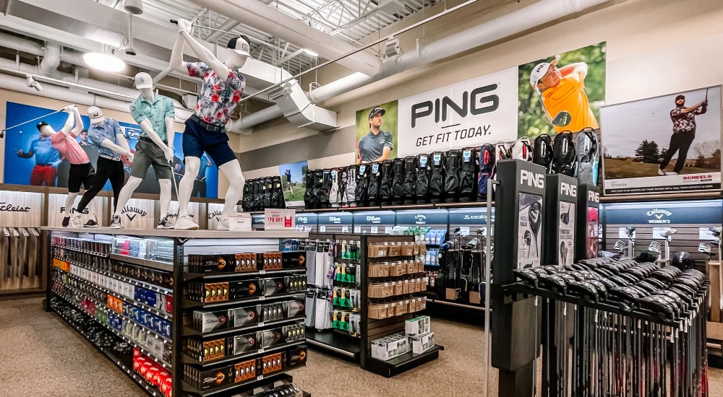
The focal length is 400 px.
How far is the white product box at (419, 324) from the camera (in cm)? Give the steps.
Endpoints: (404, 325), (430, 325)
Physical span ≈ 26.5 cm
Apparent span = 430 - 404 = 26 px
Depth = focal length × physical span / apparent span = 400 × 26.5 / 26 = 407.7 cm
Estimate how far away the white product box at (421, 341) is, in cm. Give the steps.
Endpoints: (410, 347), (433, 340)
Physical span ≈ 23.3 cm
Apparent span = √((433 - 410)² + (347 - 340)²) = 24 px
Depth = focal length × physical span / apparent span = 400 × 23.3 / 24 = 388.3 cm
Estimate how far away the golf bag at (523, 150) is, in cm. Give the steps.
Endpoints: (526, 137), (526, 161)
Physical span ≈ 32.4 cm
Apparent span = 161 - 137 = 24 px
Depth = focal length × physical span / apparent span = 400 × 32.4 / 24 = 540.0 cm
